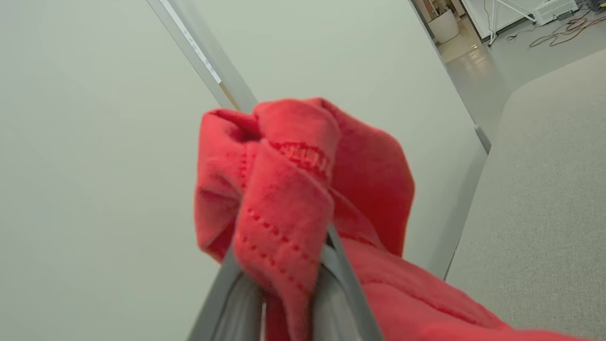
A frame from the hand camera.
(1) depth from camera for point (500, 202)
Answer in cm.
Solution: Roughly 71.4 cm.
